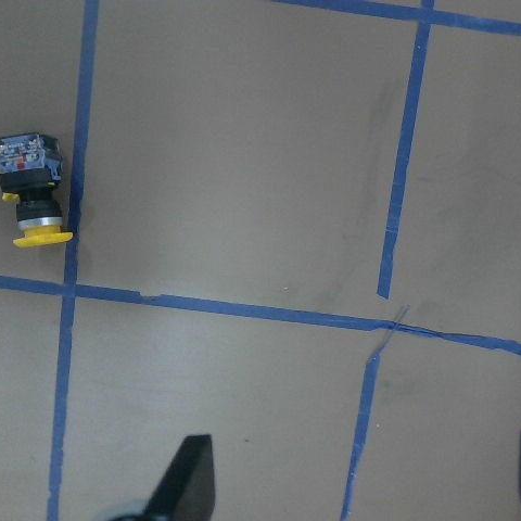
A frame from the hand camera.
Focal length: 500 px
What's the horizontal offset of the yellow cap at <37, 236> from the tool tip in this view, in millimetres? A rough figure will do. Write numbers in words. Answer: Two hundred fifteen millimetres left
How far ahead of the fingertips, along the gripper's axis, is the yellow cap at <37, 236>, in millimetres? A rough figure will do. Write numbers in words. Answer: One hundred ninety-six millimetres
